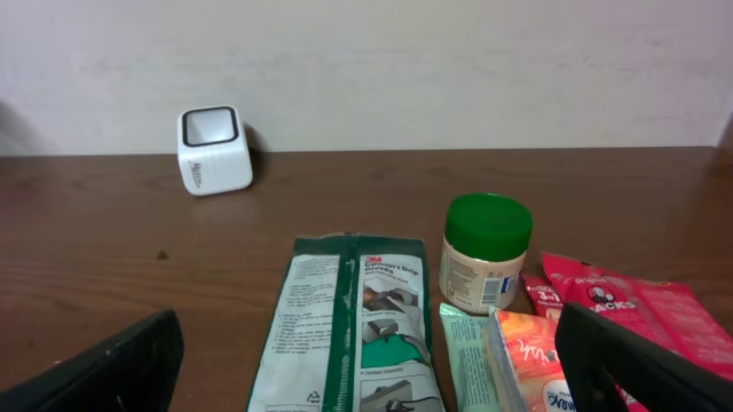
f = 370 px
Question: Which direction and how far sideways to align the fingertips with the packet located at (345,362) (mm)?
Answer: 13 mm to the left

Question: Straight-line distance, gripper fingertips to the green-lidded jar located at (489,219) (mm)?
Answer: roughly 219 mm

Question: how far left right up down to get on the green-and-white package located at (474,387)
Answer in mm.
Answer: 70 mm to the right and 131 mm down

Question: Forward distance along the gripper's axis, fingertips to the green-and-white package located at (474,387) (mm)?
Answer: roughly 93 mm

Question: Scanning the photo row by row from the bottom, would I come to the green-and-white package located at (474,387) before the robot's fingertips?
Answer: yes

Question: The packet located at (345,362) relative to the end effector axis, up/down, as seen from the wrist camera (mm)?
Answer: 138 mm down

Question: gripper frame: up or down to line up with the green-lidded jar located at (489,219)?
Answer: down

